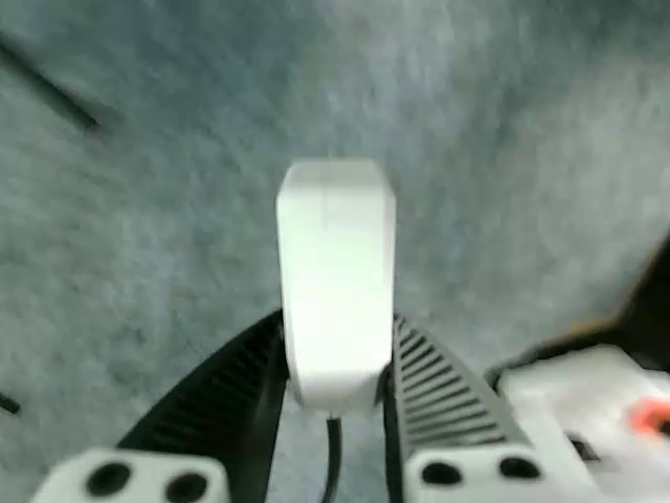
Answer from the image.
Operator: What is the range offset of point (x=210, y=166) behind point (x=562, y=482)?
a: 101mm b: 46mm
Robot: a
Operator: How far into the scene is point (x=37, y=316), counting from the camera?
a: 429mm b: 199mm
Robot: b
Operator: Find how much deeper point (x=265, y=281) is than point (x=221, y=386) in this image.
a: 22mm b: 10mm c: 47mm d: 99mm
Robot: d
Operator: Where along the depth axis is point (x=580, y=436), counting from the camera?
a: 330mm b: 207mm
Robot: b
